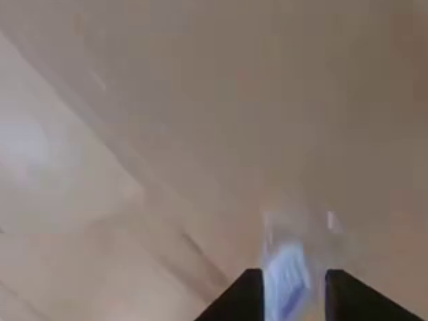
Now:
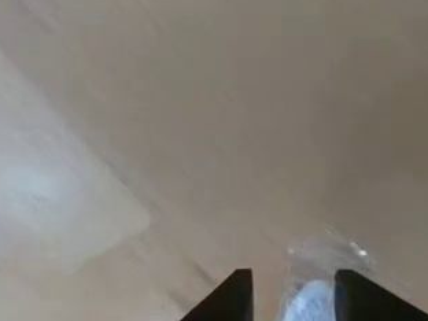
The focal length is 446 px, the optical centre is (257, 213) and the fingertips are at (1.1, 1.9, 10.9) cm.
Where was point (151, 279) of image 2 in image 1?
[142, 246]
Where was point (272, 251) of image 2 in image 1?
[255, 221]
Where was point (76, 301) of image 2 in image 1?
[73, 261]
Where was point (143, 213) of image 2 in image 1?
[134, 183]
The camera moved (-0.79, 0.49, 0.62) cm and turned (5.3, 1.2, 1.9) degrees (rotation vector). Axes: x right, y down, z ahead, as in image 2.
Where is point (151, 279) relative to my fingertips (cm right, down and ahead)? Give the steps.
In image 1: (142, 246)
Lens distortion: small
Without the rotation = (142, 246) rotated by (-5.3, -1.2, -1.9) degrees = (132, 292)
Shift in x = 132 - 151 = -19 px
Pixels from centre = 132 - 257 = -125 px
Depth = (focal length * move right - pixels from centre * move ahead) / shift = (446 * (-0.79) - (-125) * 0.62) / (-19) = (-352.34 - (-77.5)) / (-19) = -274.84 / (-19) = 14.5 cm
Right of the camera = (x - centre x) * depth / focal length = (151 - 257) * 14.5 / 446 = -3.4 cm
Down from the camera = (y - centre y) * depth / focal length = (279 - 213) * 14.5 / 446 = 2.1 cm
From the fingertips = (right, down, depth) - fingertips = (-3.4, 2.1, 14.5) - (1.1, 1.9, 10.9) = (-4.5, 0.2, 3.6) cm
Would closing now pinch that exact spot? no
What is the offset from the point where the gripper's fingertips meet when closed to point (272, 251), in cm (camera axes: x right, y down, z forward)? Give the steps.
In image 1: (255, 221)
Lens distortion: small
Without the rotation = (255, 221) rotated by (-5.3, -1.2, -1.9) degrees = (247, 263)
Shift in x = 247 - 272 = -25 px
Pixels from centre = 247 - 257 = -10 px
Depth = (focal length * move right - pixels from centre * move ahead) / shift = (446 * (-0.79) - (-10) * 0.62) / (-25) = (-352.34 - (-6.2)) / (-25) = -346.14 / (-25) = 13.8 cm
Right of the camera = (x - centre x) * depth / focal length = (272 - 257) * 13.8 / 446 = 0.5 cm
Down from the camera = (y - centre y) * depth / focal length = (251 - 213) * 13.8 / 446 = 1.2 cm
From the fingertips = (right, down, depth) - fingertips = (0.5, 1.2, 13.8) - (1.1, 1.9, 10.9) = (-0.6, -0.7, 2.9) cm
Would closing now pinch that exact spot? no
